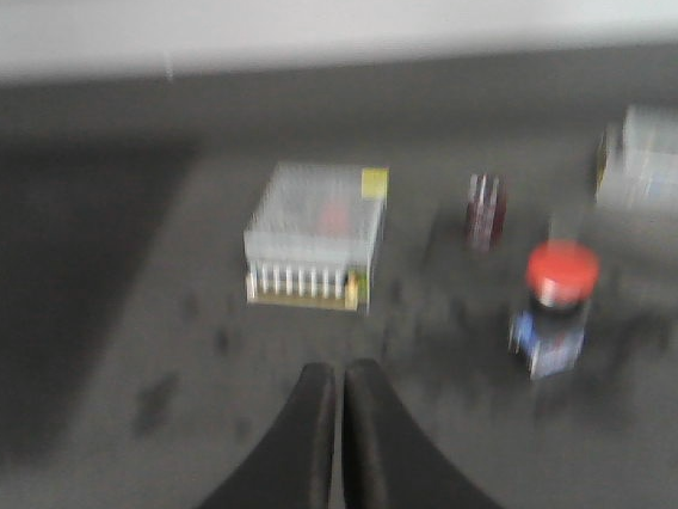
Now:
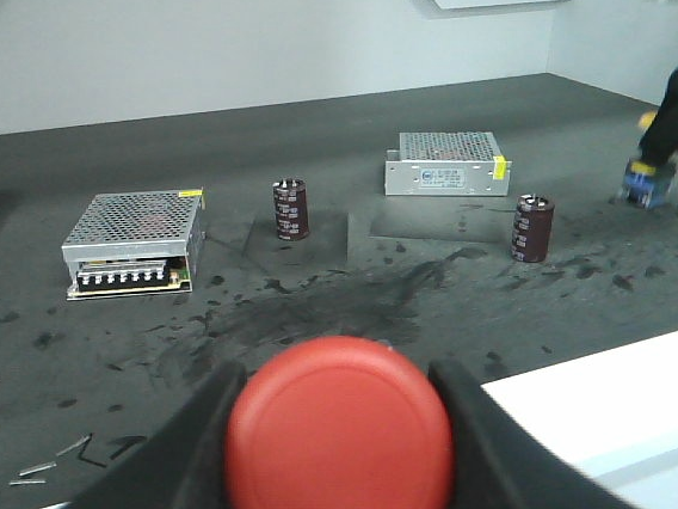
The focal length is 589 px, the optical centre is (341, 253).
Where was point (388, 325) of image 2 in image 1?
[596, 398]
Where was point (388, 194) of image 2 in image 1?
[601, 196]
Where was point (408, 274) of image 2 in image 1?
[625, 323]
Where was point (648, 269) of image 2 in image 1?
out of view
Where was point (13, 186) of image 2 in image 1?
[200, 139]
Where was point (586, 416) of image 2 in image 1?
out of view
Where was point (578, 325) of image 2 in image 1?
out of view
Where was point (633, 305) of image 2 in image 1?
out of view
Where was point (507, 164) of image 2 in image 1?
out of view
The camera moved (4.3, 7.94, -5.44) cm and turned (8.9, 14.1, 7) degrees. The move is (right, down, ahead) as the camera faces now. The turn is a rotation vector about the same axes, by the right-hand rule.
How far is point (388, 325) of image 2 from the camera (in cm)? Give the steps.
Match in image 1: (596, 398)
Lens distortion: small
Corrected for the turn = (596, 398) rotated by (-8.9, -14.1, -7) degrees = (466, 461)
Parallax in y = 461 − 325 = 136 px
Pixels from centre = 461 − 253 = 208 px
Depth = (focal length × move down − pixels from centre × move ahead) / parallax = (589 × 7.94 − 208 × (-5.44)) / 136 = (4676.66 − (-1131.52)) / 136 = 5808.18 / 136 = 42.7 cm
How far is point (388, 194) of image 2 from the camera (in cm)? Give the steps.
Match in image 1: (601, 196)
Lens distortion: small
Corrected for the turn = (601, 196) rotated by (-8.9, -14.1, -7) degrees = (438, 268)
Parallax in y = 268 − 194 = 74 px
Pixels from centre = 268 − 253 = 15 px
Depth = (focal length × move down − pixels from centre × move ahead) / parallax = (589 × 7.94 − 15 × (-5.44)) / 74 = (4676.66 − (-81.6)) / 74 = 4758.26 / 74 = 64.3 cm
